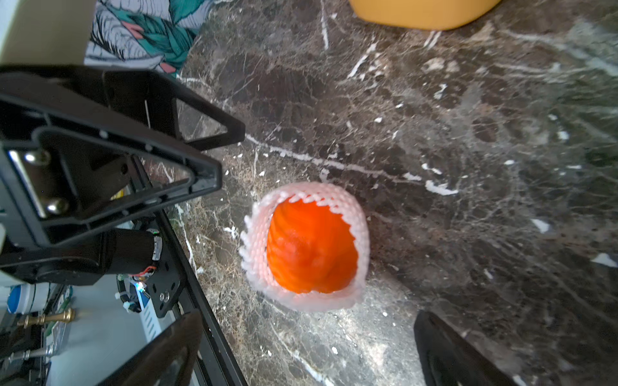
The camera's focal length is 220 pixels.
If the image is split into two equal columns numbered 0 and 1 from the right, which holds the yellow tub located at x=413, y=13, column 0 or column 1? column 0
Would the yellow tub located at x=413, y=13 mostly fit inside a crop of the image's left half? no
